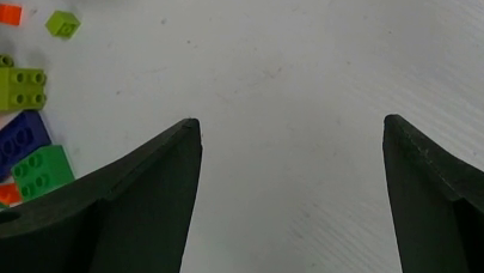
Prompt: If a person nudged the small orange brick seen at column 10, row 14 into line with the gripper, toward which side of the image would they nudge it?
Response: right

Prompt: Gripper needs clearance from the blue brick seen at column 25, row 134. Right or left?
Response: right

Prompt: In this photo, which way must the small orange brick seen at column 10, row 14 travel vertically to reach the blue brick seen at column 25, row 134: up or down?
Response: down

Prompt: moving the gripper 30 cm forward: do the fingertips end up short of the small orange brick seen at column 10, row 14? True or false?
Response: false

